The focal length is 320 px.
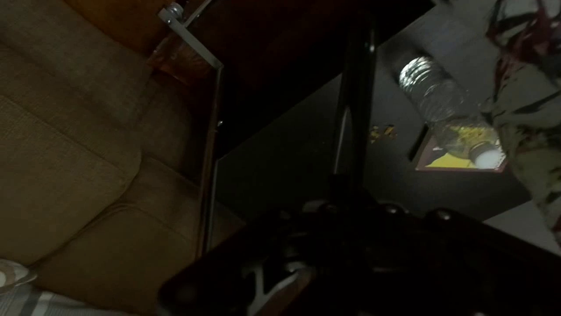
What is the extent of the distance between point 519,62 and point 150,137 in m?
0.712

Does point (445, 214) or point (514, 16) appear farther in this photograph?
point (514, 16)

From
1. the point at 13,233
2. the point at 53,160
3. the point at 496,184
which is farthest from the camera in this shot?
the point at 496,184

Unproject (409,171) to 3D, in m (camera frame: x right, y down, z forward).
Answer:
(0.248, 0.025, 0.632)

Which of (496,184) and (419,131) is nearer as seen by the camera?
(419,131)

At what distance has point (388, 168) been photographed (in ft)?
2.038

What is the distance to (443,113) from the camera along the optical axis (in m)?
0.408

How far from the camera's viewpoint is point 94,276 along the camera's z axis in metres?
0.752

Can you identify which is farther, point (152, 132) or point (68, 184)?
point (152, 132)

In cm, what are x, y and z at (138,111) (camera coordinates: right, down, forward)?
(-34.6, -11.4, 76.6)

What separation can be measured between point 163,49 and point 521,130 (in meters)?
0.837

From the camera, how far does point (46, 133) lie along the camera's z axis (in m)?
0.529

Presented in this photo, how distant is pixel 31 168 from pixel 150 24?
1.599ft

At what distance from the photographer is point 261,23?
85.3 centimetres

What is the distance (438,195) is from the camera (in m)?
0.702

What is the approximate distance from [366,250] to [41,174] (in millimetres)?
623

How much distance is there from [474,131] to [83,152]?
60.2 cm

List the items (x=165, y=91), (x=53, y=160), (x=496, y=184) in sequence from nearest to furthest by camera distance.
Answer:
(x=53, y=160) → (x=496, y=184) → (x=165, y=91)

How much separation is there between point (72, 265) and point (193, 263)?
790 millimetres

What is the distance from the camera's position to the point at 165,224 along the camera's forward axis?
0.674 meters

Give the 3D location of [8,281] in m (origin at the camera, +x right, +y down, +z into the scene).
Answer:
(-0.516, 0.230, 0.604)

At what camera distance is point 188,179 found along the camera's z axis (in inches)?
30.38

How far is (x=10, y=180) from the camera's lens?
539 mm
